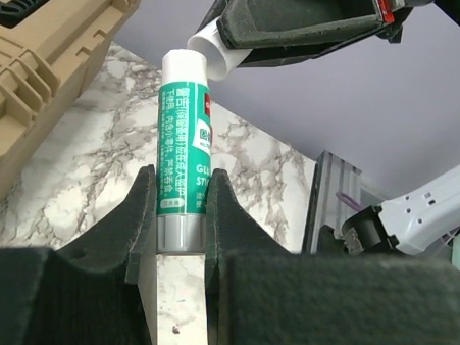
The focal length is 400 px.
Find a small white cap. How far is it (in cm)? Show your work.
Pixel: (221, 57)
Edges: (199, 32), (233, 68)
Span in pixels = √((233 − 199)² + (68 − 32)²) = 50 px
Real span ≈ 2.0 cm
Distance from the camera = focal length × real span / span in pixels = 400 × 2.0 / 50 = 16.0 cm
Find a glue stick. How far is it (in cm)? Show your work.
Pixel: (184, 113)
Edges: (158, 151), (210, 152)
Span in pixels = √((210 − 158)² + (152 − 151)²) = 52 px
Real span ≈ 1.8 cm
Distance from the camera = focal length × real span / span in pixels = 400 × 1.8 / 52 = 13.8 cm
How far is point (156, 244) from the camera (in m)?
0.08
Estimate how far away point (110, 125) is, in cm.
65.4
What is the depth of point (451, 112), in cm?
72.8
